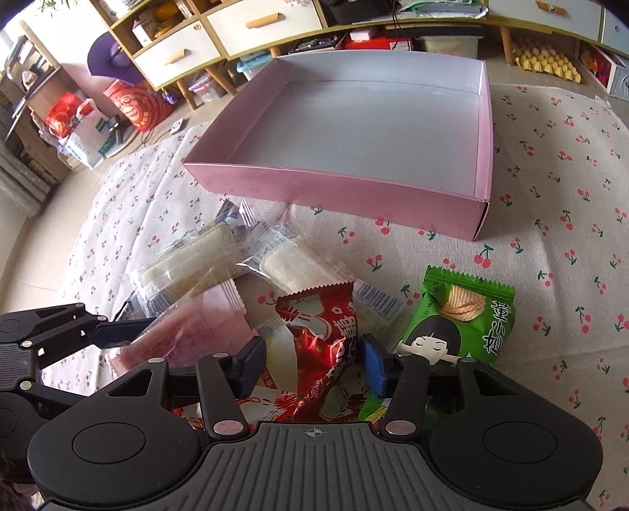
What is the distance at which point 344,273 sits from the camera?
7.15 inches

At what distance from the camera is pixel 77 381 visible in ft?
0.782

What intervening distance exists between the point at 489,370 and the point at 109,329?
20.2cm

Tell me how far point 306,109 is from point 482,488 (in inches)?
13.32

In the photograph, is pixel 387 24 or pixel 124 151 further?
pixel 124 151

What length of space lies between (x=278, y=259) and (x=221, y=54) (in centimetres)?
106.4

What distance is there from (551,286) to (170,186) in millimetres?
384

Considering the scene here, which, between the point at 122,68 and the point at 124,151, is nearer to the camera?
the point at 122,68

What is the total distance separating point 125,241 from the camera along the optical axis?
0.981 ft

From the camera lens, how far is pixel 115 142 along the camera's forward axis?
50.69 inches

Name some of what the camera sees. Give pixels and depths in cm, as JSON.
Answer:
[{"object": "green chip bag", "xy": [460, 318], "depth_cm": 12.7}, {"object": "red packet", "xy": [318, 346], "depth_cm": 14.2}, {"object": "empty pink box", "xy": [337, 184], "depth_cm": 18.9}]

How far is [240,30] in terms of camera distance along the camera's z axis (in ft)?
2.381

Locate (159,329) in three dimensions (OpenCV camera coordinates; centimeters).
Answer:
(-9.4, 3.5, 15.7)

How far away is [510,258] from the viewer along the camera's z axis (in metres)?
0.168

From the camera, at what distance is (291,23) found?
2.305 feet

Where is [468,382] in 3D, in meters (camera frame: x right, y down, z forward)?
(0.043, 0.032, 0.071)

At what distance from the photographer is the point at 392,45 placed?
73.5 centimetres
